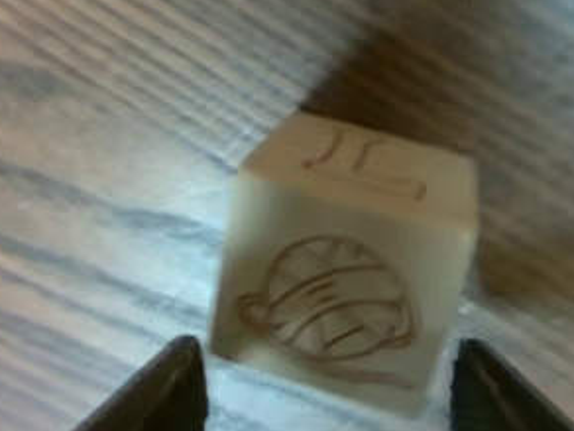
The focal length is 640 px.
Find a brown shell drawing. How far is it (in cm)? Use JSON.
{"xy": [329, 307], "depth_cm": 8.3}
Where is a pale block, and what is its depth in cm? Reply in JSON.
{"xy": [352, 227], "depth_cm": 8.1}
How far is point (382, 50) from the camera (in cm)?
10.1
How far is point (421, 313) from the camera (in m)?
0.082
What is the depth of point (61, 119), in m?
0.117
